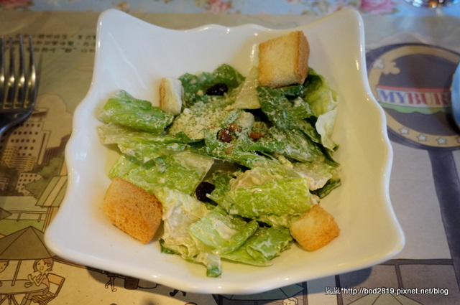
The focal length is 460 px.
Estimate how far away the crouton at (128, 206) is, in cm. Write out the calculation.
Edge pixels: (105, 193), (159, 225)
True span ≈ 3.7 cm
Span in pixels = √((159 − 105)² + (225 − 193)²) = 63 px
Distance from the camera = focal length × true span ÷ span in pixels = 460 × 3.7 ÷ 63 = 27.0 cm
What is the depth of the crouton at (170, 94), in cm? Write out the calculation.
Edge pixels: (172, 77), (169, 113)
True span ≈ 2.4 cm
Span in pixels = √((172 − 169)² + (113 − 77)²) = 36 px
Distance from the camera = focal length × true span ÷ span in pixels = 460 × 2.4 ÷ 36 = 30.7 cm
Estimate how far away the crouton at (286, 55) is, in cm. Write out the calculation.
Edge pixels: (289, 32), (289, 85)
True span ≈ 3.7 cm
Span in pixels = 85 − 32 = 53 px
Distance from the camera = focal length × true span ÷ span in pixels = 460 × 3.7 ÷ 53 = 32.1 cm
